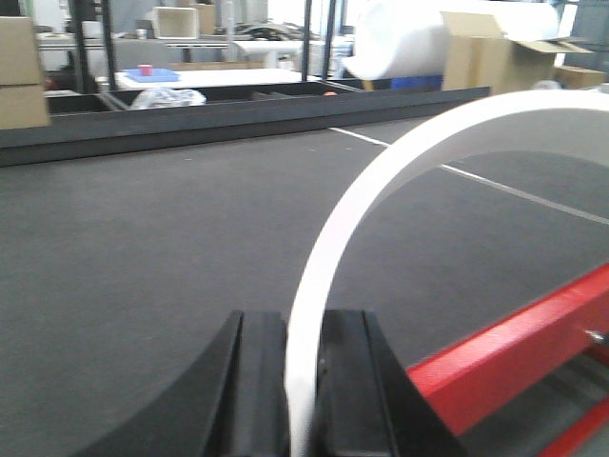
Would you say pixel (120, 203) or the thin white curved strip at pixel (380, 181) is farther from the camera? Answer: pixel (120, 203)
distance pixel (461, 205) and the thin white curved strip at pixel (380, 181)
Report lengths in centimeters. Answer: about 76.0 centimeters
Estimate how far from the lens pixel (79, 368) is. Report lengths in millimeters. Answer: about 461 millimeters
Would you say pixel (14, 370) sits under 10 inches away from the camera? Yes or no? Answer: no
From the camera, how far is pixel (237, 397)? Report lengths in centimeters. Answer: about 9.1 centimeters
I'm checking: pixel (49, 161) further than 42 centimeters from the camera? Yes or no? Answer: yes
